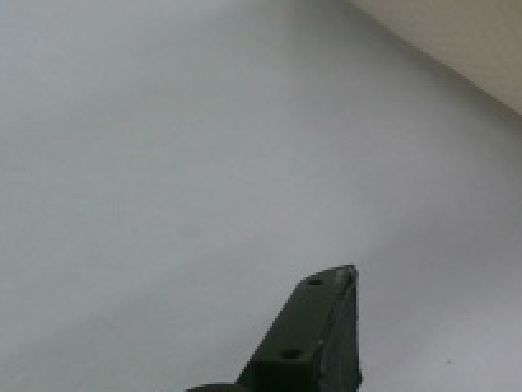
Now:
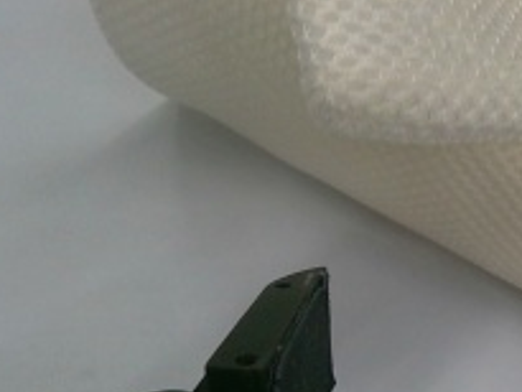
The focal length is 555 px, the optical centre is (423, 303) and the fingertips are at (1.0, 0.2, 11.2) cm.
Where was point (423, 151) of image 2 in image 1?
out of view
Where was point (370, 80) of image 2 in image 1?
out of view
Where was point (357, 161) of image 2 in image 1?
[497, 33]
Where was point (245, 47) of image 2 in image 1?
out of view
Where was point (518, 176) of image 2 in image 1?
out of view
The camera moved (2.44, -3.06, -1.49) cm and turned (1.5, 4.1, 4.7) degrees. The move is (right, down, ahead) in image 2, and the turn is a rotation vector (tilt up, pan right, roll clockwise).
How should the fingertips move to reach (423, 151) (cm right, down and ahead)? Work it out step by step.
Same point in image 1: out of view, so can't triangulate
Depth by eye ~ 16.8 cm
Right of the camera = (x - centre x) * depth / focal length = (423 - 423) * 16.8 / 555 = 0.0 cm
Down from the camera = (y - centre y) * depth / focal length = (151 - 303) * 16.8 / 555 = -4.6 cm
Offset = (right, down, depth) - fingertips = (0.0, -4.6, 16.8) - (1.0, 0.2, 11.2) = (-1.0, -4.8, 5.6) cm
Would closing now pinch that exact spot? no
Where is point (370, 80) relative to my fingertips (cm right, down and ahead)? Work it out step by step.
Same point in image 1: out of view, so can't triangulate
Depth by eye ~ 11.8 cm
Right of the camera = (x - centre x) * depth / focal length = (370 - 423) * 11.8 / 555 = -1.1 cm
Down from the camera = (y - centre y) * depth / focal length = (80 - 303) * 11.8 / 555 = -4.7 cm
Offset = (right, down, depth) - fingertips = (-1.1, -4.7, 11.8) - (1.0, 0.2, 11.2) = (-2.1, -4.9, 0.6) cm
Would closing now pinch that exact spot? no
